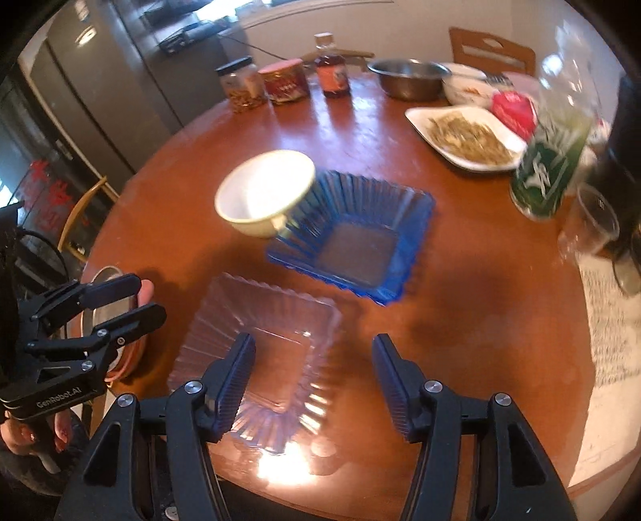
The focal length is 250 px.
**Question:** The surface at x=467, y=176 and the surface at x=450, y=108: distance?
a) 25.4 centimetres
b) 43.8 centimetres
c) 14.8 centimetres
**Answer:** c

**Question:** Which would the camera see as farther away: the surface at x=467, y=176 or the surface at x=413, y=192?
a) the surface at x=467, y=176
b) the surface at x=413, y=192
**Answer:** a

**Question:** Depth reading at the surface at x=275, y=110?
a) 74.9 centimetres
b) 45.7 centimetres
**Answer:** b

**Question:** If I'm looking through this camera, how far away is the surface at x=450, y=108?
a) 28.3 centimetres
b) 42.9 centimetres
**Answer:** a

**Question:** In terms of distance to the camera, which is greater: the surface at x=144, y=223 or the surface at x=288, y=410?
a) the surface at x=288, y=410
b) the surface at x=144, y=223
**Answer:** b

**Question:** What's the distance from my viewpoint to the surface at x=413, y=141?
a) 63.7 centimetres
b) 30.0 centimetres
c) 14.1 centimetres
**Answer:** b

